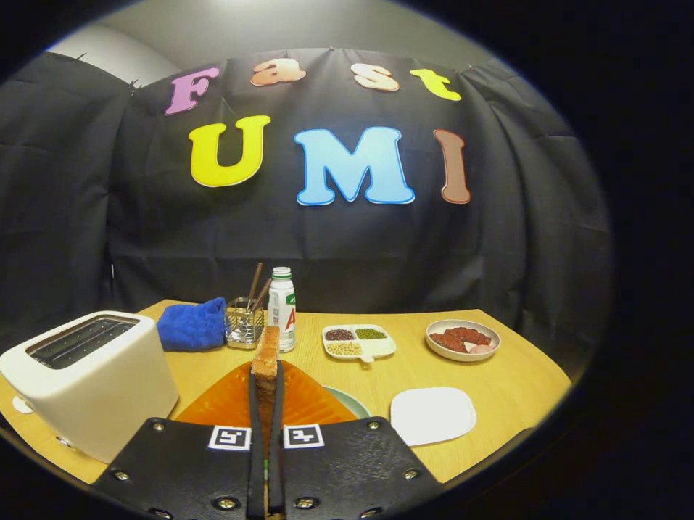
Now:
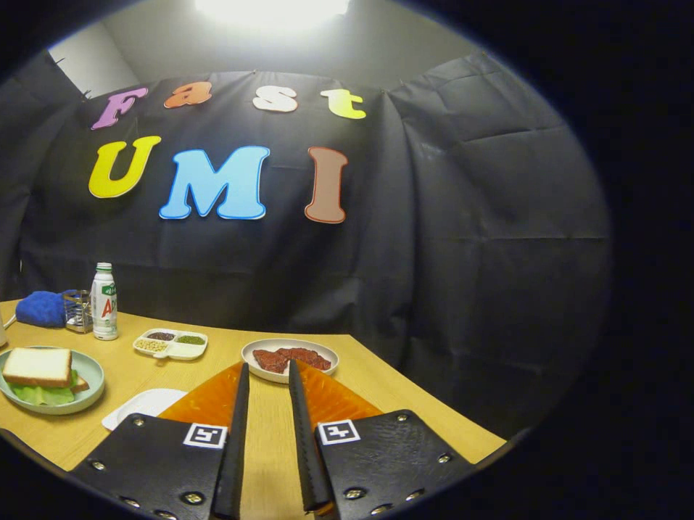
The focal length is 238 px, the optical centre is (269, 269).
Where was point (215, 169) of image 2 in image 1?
[350, 150]
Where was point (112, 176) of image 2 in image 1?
[222, 162]
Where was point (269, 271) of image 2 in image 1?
[419, 255]
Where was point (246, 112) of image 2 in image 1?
[352, 91]
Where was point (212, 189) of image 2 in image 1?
[353, 172]
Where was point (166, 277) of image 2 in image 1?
[317, 268]
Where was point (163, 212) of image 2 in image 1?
[302, 199]
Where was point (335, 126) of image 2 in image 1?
[441, 108]
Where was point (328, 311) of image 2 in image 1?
[459, 287]
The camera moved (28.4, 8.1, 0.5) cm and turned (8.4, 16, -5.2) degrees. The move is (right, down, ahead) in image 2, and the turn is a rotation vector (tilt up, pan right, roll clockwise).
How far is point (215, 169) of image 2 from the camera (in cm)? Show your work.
Match in image 1: (350, 150)
Lens distortion: too large to triangulate
Depth: about 74.8 cm
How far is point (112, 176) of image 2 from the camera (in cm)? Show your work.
Match in image 1: (222, 162)
Lens distortion: too large to triangulate
Depth: about 74.5 cm
